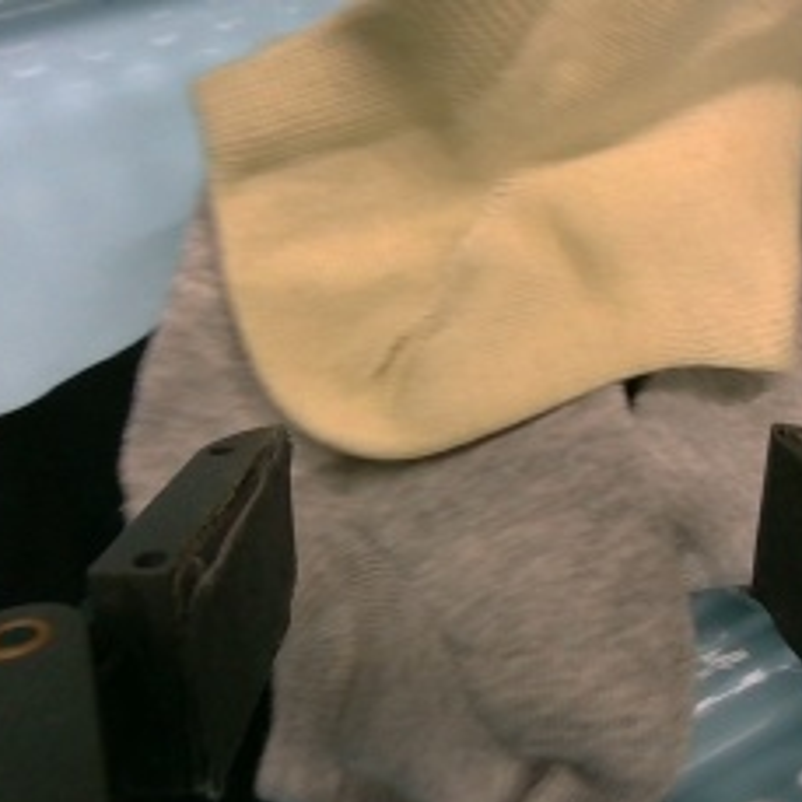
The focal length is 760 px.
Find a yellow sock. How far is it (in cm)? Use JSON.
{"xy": [513, 225], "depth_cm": 12.3}
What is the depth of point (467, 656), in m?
0.11
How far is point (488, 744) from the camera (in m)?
0.11
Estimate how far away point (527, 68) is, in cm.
11.0
